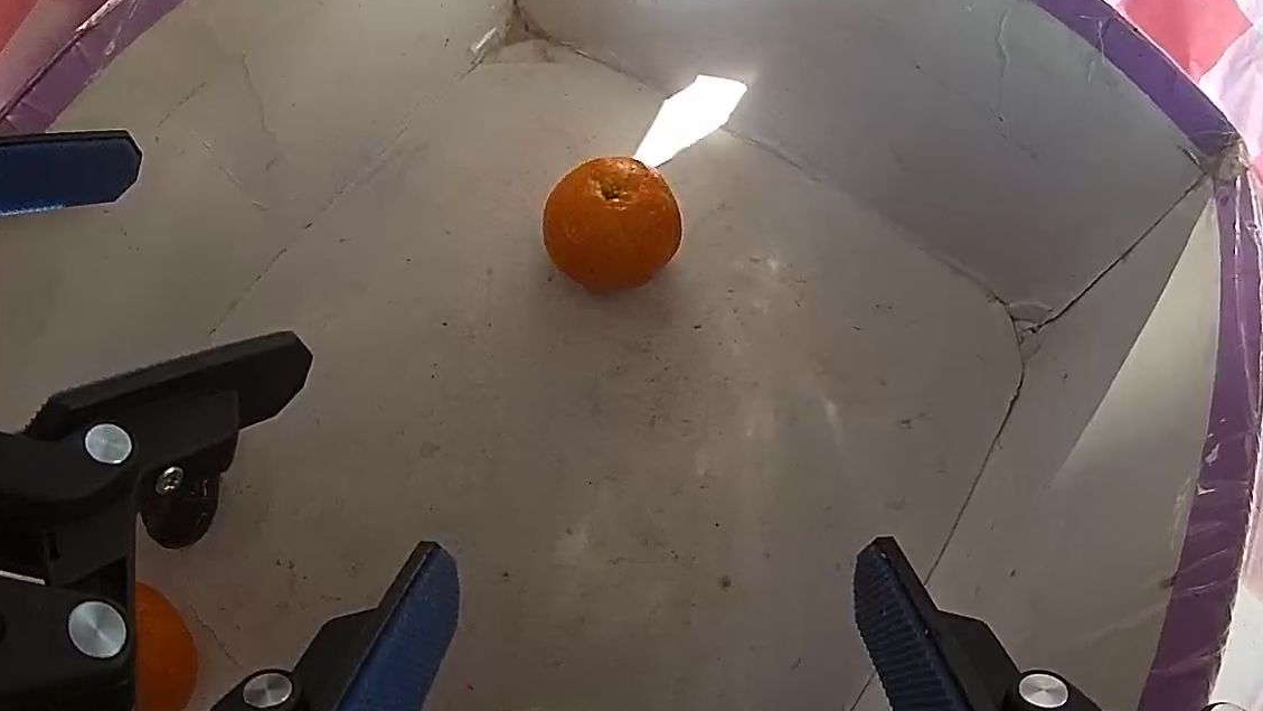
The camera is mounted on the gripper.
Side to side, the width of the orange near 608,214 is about 4.1 centimetres.
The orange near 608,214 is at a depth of 19.7 centimetres.
